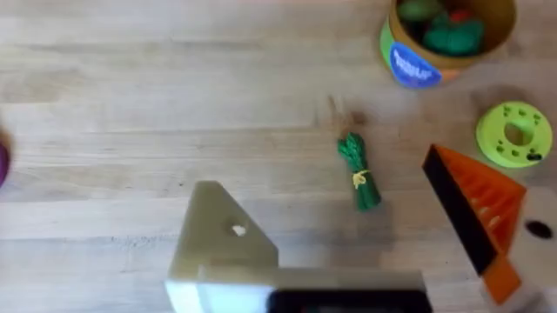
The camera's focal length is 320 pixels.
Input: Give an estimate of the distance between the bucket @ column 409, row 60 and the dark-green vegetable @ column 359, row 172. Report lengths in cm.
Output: Going straight from the bucket @ column 409, row 60 to the dark-green vegetable @ column 359, row 172 covers 15.6 centimeters.
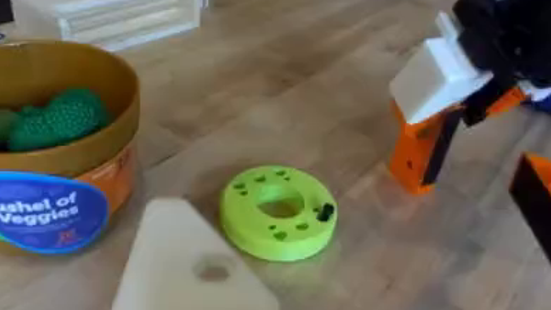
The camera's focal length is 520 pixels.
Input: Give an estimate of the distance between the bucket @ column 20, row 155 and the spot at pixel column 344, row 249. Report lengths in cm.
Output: Going straight from the bucket @ column 20, row 155 to the spot at pixel column 344, row 249 covers 22.9 centimeters.
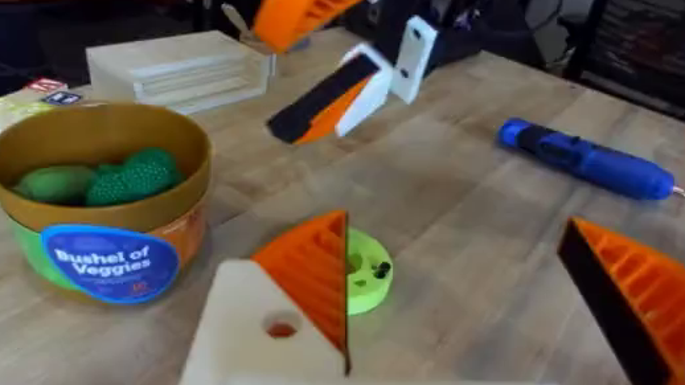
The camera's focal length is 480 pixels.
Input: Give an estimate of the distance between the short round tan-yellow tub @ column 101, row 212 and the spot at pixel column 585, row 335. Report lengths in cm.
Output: Going straight from the short round tan-yellow tub @ column 101, row 212 to the spot at pixel column 585, row 335 covers 36.7 centimeters.
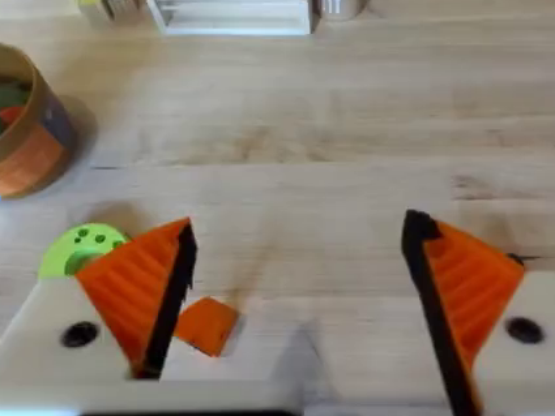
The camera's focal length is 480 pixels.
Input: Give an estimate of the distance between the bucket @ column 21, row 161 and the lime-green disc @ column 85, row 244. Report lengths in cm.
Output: Going straight from the bucket @ column 21, row 161 to the lime-green disc @ column 85, row 244 covers 10.0 centimeters.
